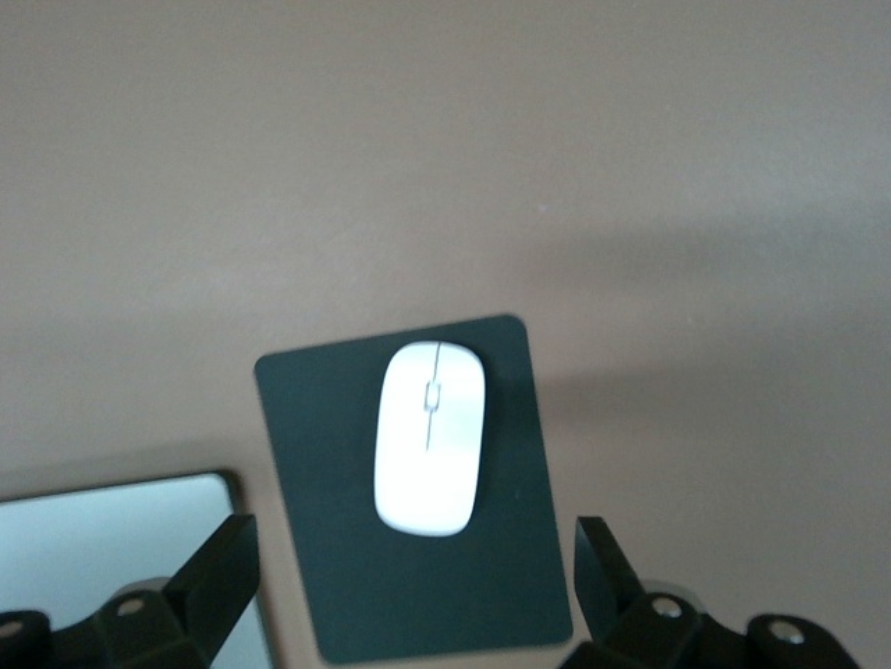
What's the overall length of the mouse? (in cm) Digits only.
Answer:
11.3
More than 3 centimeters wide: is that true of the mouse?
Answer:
yes
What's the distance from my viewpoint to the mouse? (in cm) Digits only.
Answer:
29.6
